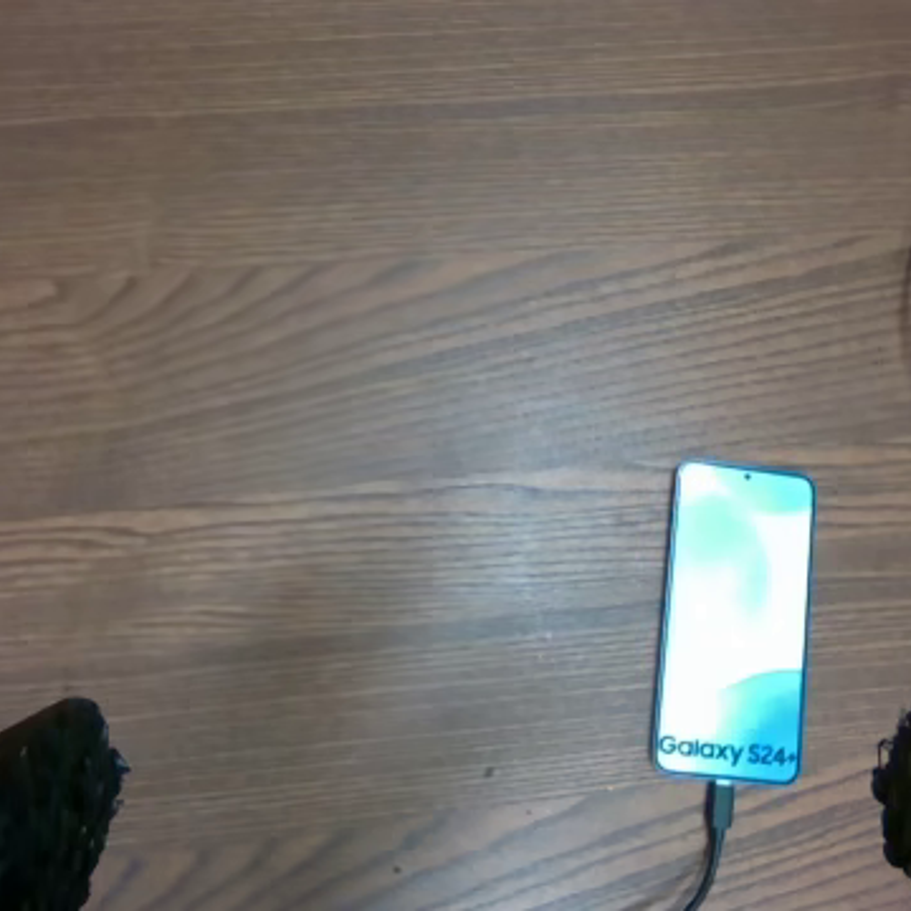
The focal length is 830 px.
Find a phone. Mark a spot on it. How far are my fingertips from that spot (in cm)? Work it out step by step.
Where the fingertips would meet: at (507, 747), depth ≈ 9.5 cm
Phone: at (730, 704), depth ≈ 41.3 cm
Forward = object depth − fingertip depth = 41.3 − 9.5 = 31.8 cm
Right of the fingertips ≈ 10.8 cm
Down from the fingertips ≈ 9.1 cm
Total distance = √(forward² + right² + down²) = √(31.8² + 10.8² + 9.1²) = 34.8 cm
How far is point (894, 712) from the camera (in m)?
0.429
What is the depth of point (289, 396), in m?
0.422
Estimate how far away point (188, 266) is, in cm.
42.8
